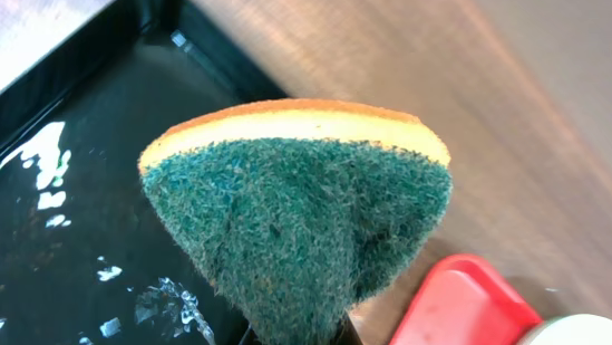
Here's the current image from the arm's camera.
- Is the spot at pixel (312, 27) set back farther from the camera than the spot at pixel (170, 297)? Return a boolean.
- True
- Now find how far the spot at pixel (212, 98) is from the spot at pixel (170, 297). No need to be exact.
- 0.13 meters
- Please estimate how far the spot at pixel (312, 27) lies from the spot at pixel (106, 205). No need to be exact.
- 0.20 meters
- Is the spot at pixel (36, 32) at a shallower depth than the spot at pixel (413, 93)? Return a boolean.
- True
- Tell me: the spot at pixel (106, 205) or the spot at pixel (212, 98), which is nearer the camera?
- The spot at pixel (106, 205)
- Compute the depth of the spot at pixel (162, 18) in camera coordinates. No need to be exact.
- 0.23 meters
